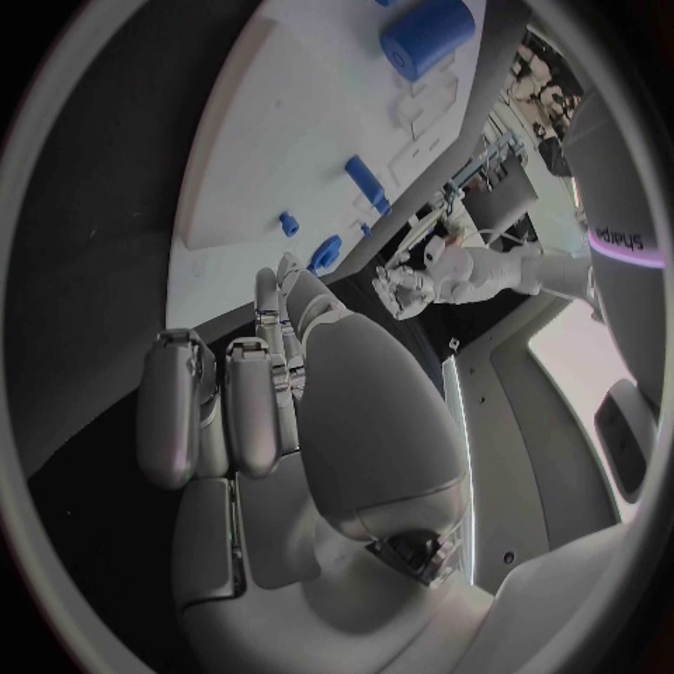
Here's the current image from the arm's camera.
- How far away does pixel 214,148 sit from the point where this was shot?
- 0.06 m
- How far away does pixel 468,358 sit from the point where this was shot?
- 2.46 m
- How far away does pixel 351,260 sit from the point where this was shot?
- 0.56 m
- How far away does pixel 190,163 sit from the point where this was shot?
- 0.07 m
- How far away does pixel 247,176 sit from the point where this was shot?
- 0.09 m
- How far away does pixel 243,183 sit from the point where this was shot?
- 0.09 m
